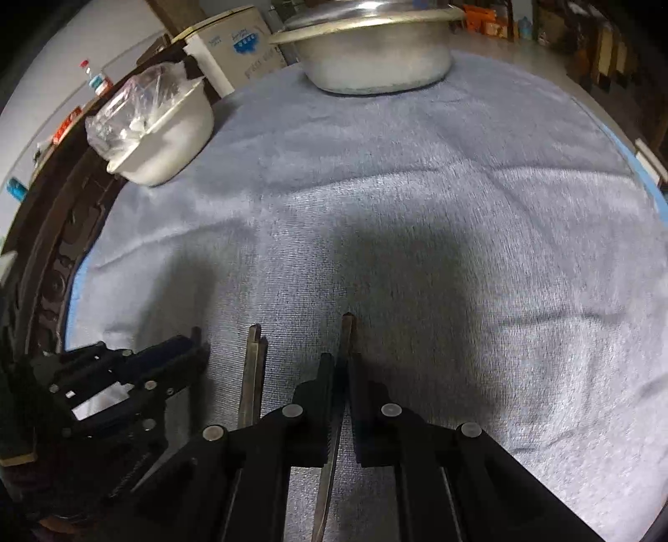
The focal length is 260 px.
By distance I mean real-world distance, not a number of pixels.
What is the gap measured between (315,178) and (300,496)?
0.21 m

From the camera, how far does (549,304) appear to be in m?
0.10

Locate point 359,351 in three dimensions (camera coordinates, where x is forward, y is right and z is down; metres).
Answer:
(0.125, 0.010, 0.029)

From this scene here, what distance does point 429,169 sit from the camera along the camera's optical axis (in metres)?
0.15

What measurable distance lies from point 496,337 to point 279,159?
0.21 metres

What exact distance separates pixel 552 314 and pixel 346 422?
0.12 m

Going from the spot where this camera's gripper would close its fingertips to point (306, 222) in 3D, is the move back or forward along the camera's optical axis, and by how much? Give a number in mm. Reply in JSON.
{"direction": "forward", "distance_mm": 33}

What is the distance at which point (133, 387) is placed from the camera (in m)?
0.10

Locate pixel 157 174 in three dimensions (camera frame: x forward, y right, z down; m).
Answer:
(0.240, -0.231, -0.153)

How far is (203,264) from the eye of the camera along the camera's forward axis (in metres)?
0.18

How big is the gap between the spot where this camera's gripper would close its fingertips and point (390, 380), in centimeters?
2.7

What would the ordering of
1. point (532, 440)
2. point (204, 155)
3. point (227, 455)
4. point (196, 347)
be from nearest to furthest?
point (227, 455), point (532, 440), point (196, 347), point (204, 155)

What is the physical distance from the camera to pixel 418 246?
135 millimetres

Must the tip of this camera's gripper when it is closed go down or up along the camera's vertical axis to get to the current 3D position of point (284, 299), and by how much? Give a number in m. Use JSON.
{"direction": "up", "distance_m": 0.033}

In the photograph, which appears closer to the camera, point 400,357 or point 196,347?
point 400,357

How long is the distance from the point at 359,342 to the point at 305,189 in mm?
115

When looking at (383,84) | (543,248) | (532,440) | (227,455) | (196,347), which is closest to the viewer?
(227,455)

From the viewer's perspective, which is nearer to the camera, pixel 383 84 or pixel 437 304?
pixel 437 304

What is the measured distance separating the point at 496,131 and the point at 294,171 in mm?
174

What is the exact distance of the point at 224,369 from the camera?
14.2 cm

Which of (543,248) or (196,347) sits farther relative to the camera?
(196,347)

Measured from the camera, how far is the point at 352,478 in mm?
103

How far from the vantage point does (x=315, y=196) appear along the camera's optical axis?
0.17 m

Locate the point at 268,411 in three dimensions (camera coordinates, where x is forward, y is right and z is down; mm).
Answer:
(126, -38, 64)

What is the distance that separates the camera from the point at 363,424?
0.245 ft

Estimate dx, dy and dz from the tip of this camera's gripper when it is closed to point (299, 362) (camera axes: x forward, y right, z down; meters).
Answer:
(0.002, -0.022, 0.000)

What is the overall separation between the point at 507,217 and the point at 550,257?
36 millimetres
